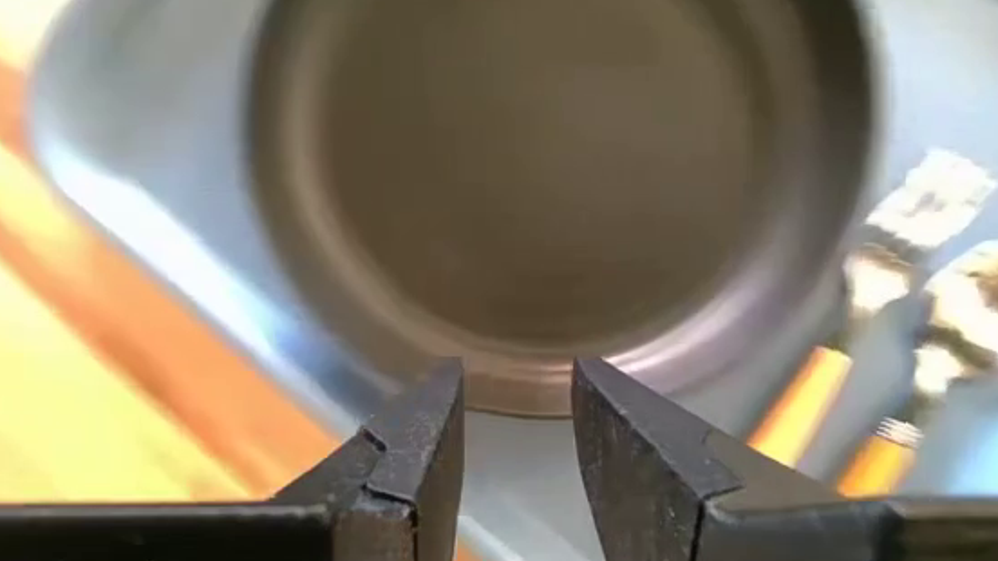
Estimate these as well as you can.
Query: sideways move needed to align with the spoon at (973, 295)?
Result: right: 7.6 in
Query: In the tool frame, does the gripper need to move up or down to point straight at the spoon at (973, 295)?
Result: down
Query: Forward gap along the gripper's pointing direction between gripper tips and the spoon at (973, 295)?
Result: 4.8 in
